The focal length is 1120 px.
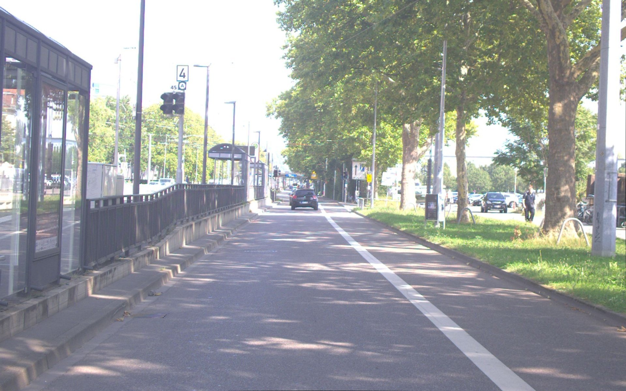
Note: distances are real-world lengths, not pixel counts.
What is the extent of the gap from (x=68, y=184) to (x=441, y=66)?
2997 centimetres

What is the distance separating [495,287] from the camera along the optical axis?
16404 millimetres

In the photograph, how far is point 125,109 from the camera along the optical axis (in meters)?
16.4

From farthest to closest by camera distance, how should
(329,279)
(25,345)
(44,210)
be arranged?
(329,279) → (44,210) → (25,345)

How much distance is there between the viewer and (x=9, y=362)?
8.35 meters

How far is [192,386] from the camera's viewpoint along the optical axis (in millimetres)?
8125

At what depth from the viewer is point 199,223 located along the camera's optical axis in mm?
26460

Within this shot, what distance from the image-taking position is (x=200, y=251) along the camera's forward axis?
22061mm

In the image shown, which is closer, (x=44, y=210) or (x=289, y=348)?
(x=289, y=348)

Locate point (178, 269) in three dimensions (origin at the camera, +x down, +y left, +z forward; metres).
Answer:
(1.23, 2.11, 17.79)

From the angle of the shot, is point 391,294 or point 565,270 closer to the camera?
point 391,294

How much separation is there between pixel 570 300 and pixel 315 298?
3.31 m

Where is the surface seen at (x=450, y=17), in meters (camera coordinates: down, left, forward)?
(-5.05, -4.09, 32.68)

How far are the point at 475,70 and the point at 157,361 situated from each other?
36.6 m

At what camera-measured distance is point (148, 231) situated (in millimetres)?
18711

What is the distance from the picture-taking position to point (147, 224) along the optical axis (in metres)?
18.6

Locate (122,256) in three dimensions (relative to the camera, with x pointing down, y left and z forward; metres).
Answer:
(0.94, 2.72, 16.17)

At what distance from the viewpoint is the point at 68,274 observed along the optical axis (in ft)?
41.0

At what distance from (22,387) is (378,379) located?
2.60 meters

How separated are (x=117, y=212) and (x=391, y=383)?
7958mm

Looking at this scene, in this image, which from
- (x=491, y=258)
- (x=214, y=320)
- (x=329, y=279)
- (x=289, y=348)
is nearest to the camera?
(x=289, y=348)

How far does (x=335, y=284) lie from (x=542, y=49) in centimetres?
1982

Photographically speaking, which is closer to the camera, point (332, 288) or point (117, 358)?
point (117, 358)
